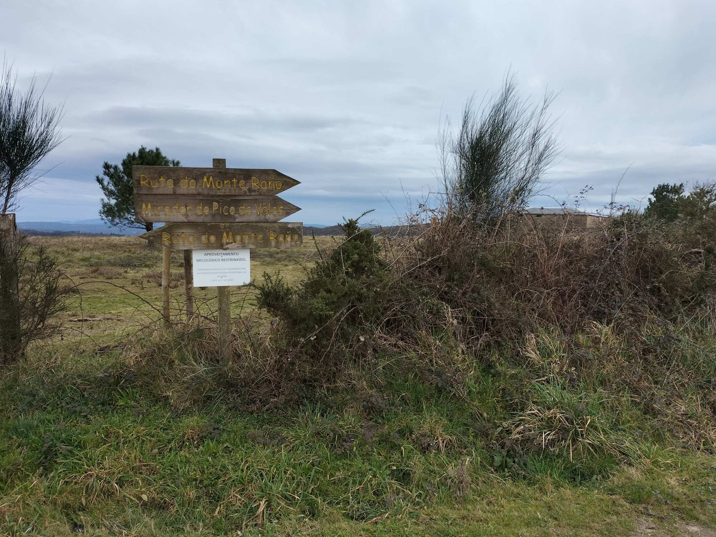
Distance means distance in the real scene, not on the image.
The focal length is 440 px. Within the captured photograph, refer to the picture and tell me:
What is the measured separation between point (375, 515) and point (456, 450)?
0.94 meters

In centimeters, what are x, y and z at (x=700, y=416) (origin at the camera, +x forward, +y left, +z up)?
(437, -337, -146)

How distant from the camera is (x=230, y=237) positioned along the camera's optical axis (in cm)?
477

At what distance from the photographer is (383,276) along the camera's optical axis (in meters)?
4.91

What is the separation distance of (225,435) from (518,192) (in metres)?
6.74

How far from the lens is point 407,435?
3797 mm

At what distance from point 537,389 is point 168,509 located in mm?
3288

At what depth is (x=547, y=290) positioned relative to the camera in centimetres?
572

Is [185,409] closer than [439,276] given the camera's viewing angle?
Yes

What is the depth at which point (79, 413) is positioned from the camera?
13.1 ft

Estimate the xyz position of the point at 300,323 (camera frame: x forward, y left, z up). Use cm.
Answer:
(444, 58, -55)

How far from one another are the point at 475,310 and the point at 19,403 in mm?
4754

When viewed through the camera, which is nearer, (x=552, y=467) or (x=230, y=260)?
(x=552, y=467)

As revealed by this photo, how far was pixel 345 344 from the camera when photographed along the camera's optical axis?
464 centimetres

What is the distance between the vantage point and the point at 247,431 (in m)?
3.79

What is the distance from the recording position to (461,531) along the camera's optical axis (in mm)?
2922

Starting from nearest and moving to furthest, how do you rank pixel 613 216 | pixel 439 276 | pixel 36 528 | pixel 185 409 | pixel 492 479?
pixel 36 528 < pixel 492 479 < pixel 185 409 < pixel 439 276 < pixel 613 216

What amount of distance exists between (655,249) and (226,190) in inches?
234

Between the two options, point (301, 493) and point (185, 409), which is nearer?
point (301, 493)

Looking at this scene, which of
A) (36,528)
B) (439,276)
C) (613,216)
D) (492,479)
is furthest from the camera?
(613,216)

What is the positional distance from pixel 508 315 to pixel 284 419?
282 cm

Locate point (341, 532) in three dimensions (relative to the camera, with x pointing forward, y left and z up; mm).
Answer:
(2891, 109, -1724)

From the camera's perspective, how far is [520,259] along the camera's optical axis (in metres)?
6.06
